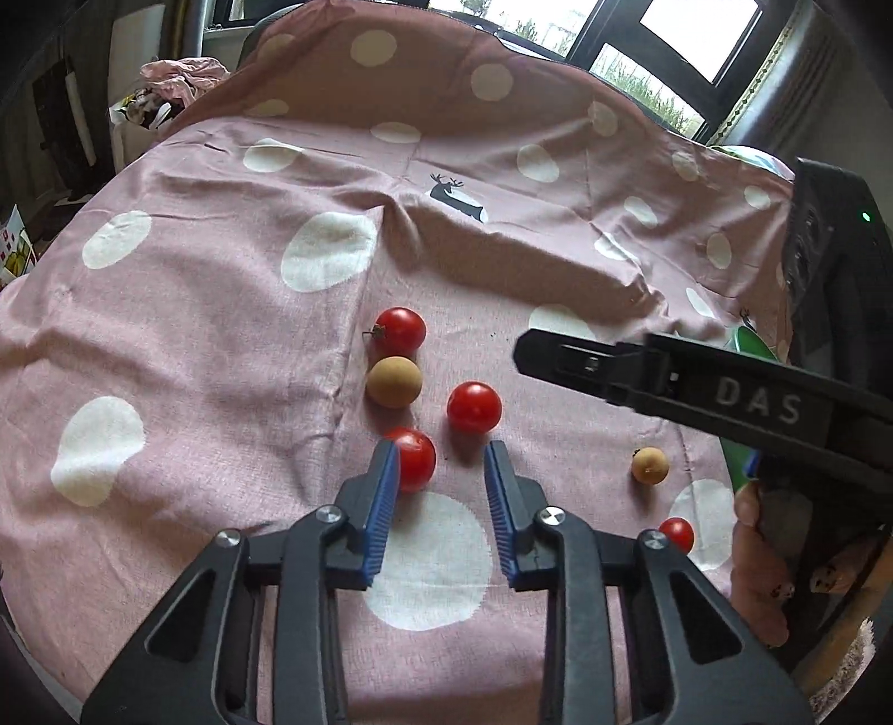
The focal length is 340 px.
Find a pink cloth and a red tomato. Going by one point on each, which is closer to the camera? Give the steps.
Pink cloth: pixel (184, 353), depth ≈ 14.9 cm
Red tomato: pixel (473, 406), depth ≈ 17.1 cm
Comparison: 14.9 < 17.1
Answer: pink cloth
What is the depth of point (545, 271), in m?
0.267
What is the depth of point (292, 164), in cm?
26.2
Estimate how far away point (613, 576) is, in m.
0.064
